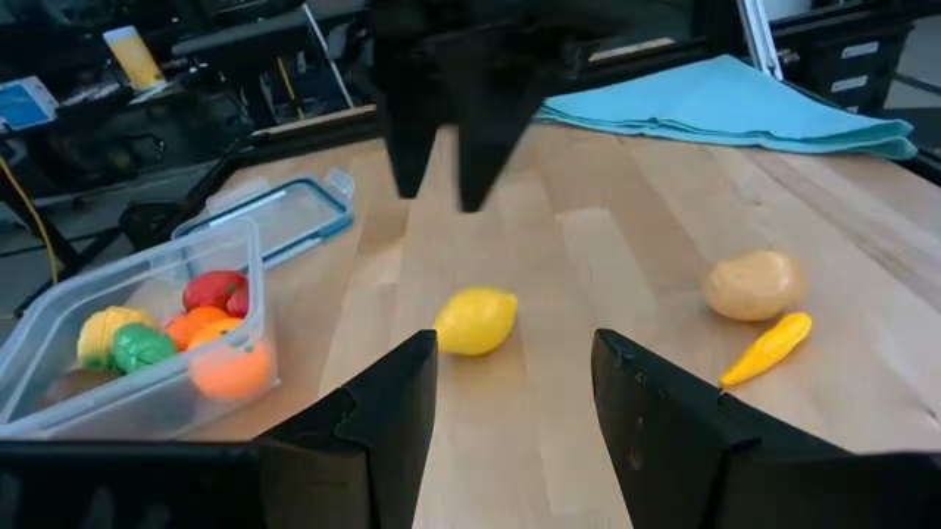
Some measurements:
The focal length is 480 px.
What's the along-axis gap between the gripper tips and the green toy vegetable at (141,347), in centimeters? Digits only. 17.3
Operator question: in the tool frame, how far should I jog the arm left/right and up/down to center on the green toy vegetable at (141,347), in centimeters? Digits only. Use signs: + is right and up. (-22.7, -9.6)
